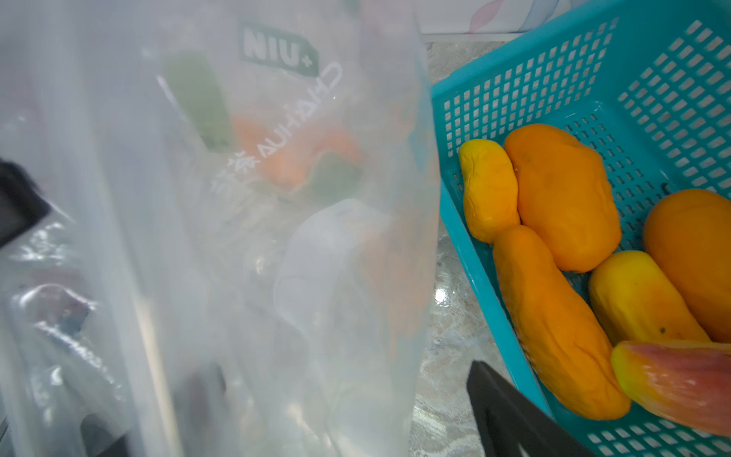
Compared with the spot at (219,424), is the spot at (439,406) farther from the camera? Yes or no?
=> Yes
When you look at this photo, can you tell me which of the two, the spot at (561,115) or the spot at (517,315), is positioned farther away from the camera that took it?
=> The spot at (561,115) is more distant.
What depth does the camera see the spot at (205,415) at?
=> It's roughly 80 millimetres from the lens.
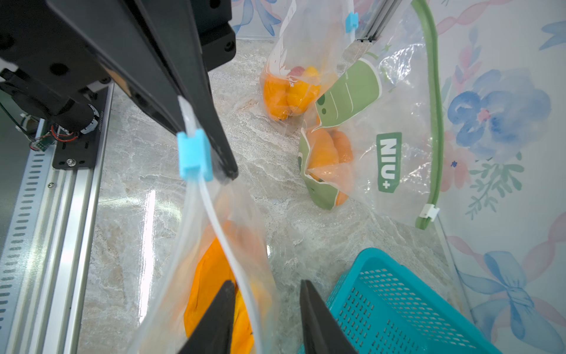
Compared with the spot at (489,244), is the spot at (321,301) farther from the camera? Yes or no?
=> No
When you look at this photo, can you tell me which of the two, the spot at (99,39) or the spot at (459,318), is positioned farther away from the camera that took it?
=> The spot at (459,318) is more distant.
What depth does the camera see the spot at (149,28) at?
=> It's roughly 71 millimetres from the lens.
